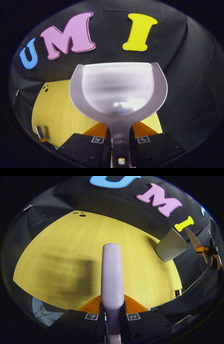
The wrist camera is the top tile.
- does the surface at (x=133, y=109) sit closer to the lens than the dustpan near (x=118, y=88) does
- Yep
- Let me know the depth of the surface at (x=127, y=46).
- Looks like 34.4 cm.
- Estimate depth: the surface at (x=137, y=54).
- About 39.0 cm from the camera.
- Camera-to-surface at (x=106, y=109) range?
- Its depth is about 14.6 cm.
